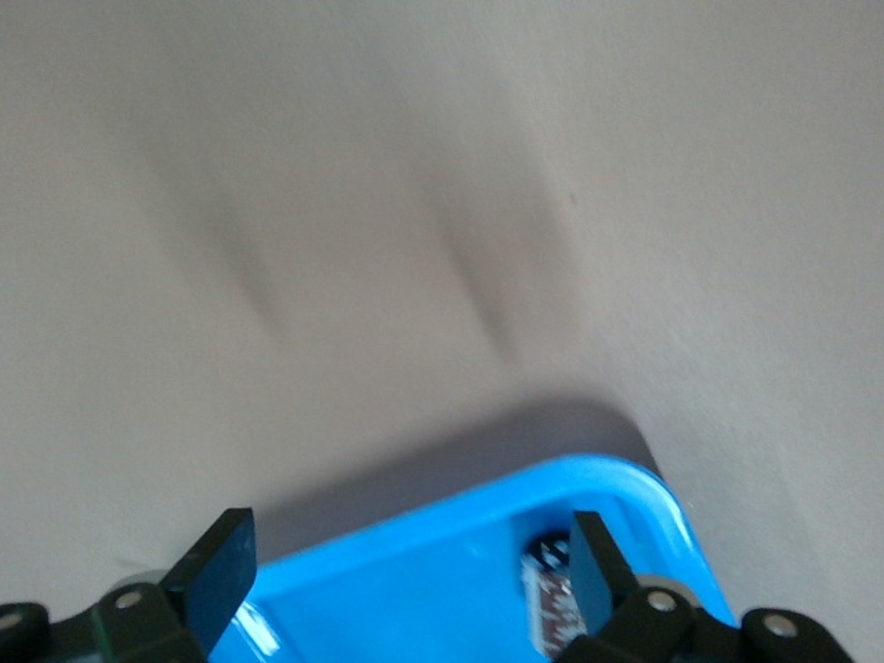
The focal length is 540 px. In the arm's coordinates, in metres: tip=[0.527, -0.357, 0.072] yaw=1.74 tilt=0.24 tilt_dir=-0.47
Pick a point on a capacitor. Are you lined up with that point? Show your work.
Capacitor: at (551, 605)
Going straight down, the gripper lands at: (447, 430)
Gap right in the image ≈ 0.046 m
Gap up in the image ≈ -0.065 m
Image right, in the arm's axes = (cos(yaw), sin(yaw)) = (cos(1.74), sin(1.74)) = (-0.168, 0.986)
Image up, in the arm's axes = (-sin(yaw), cos(yaw)) = (-0.986, -0.168)
Move = gap right · image right + gap up · image up = 0.046 · (-0.168, 0.986) + (-0.065) · (-0.986, -0.168) = (0.056, 0.056) m
Target = tip + move = (0.527, -0.357) + (0.056, 0.056) = (0.583, -0.301) m
Distance to move = √(0.056² + 0.056²) = 0.079 m
Lined up (within 0.02 m)? 0.079 ≥ 0.02, so no
